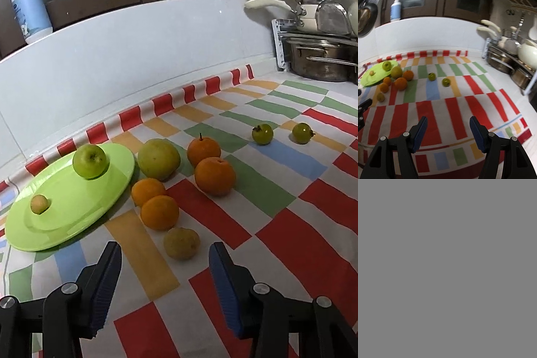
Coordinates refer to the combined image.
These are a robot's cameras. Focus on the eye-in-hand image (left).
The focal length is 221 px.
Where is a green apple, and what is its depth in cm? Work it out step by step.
Location: (90, 161)
Opposite edges: (77, 174), (102, 149)
Apparent size = √((102 - 77)² + (174 - 149)²) = 35 px
True size ≈ 4.9 cm
Distance from the camera = focal length · true size / apparent size = 221 · 4.9 / 35 = 30.9 cm
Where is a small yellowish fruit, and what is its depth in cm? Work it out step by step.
Location: (182, 243)
Opposite edges: (162, 244), (200, 244)
Apparent size = 200 - 162 = 38 px
True size ≈ 3.0 cm
Distance from the camera = focal length · true size / apparent size = 221 · 3.0 / 38 = 17.4 cm
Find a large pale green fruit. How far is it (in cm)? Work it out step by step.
Location: (159, 159)
Opposite edges: (144, 143), (172, 174)
Apparent size = √((172 - 144)² + (174 - 143)²) = 42 px
True size ≈ 4.8 cm
Distance from the camera = focal length · true size / apparent size = 221 · 4.8 / 42 = 25.3 cm
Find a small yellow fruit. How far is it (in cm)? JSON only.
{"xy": [39, 203], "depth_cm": 27.4}
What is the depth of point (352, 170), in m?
0.186
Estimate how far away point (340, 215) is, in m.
0.154
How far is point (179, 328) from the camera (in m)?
0.133
